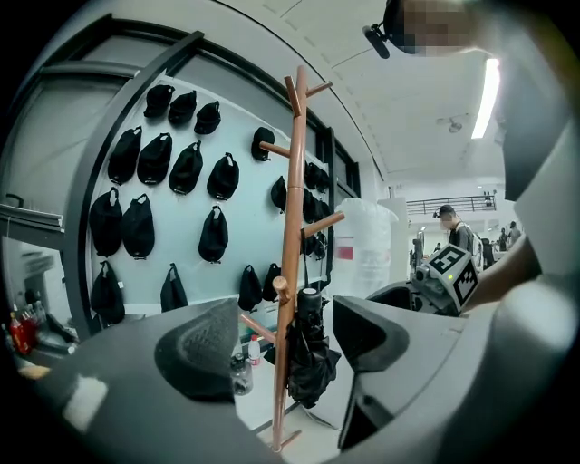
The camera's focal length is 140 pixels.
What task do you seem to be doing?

Hanging or removing an umbrella on a rack

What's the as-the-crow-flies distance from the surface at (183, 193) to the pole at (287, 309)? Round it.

Straight line: 67 cm.

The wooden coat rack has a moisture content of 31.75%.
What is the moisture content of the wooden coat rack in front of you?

The wooden coat rack has a moisture content of 31.75%.

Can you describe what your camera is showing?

Between two gripper jaws stands a wooden coat rack with a dark folded umbrella hanging from it, in front of a pale panel covered with black caps, while people are visible in the room to the right.

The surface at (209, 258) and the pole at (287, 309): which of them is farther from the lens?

The surface at (209, 258) is further.

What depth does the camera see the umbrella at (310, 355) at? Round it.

Roughly 17 cm from the viewpoint.

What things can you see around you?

Wooden coat rack, black umbrella, black caps, bottles, people

